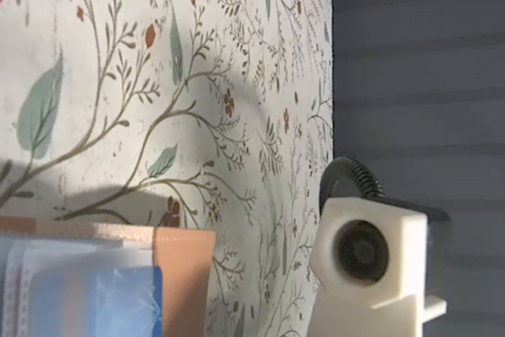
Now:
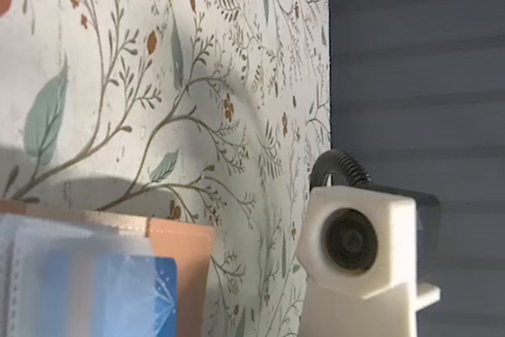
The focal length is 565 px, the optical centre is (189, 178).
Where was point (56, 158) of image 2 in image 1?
[51, 152]
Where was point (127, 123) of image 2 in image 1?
[124, 117]
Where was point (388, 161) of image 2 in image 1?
[391, 159]
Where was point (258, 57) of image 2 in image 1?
[260, 52]
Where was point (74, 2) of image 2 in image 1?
out of view
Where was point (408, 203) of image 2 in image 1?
moved
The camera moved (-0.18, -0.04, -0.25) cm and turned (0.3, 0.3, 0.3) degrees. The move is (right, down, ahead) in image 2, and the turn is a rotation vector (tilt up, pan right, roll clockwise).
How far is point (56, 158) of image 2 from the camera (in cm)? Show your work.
Match in image 1: (51, 152)
Lens distortion: small
Corrected for the turn = (51, 152) rotated by (-0.3, -0.3, -0.3) degrees = (48, 156)
Disparity in x = 48 − 56 = -8 px, too small to triangulate
Depth by eye ≈ 16.3 cm
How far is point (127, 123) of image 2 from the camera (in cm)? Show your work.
Match in image 1: (124, 117)
Lens distortion: small
Corrected for the turn = (124, 117) rotated by (-0.3, -0.3, -0.3) degrees = (121, 120)
Disparity in x = 121 − 127 = -6 px, too small to triangulate
Depth by eye ≈ 20.3 cm
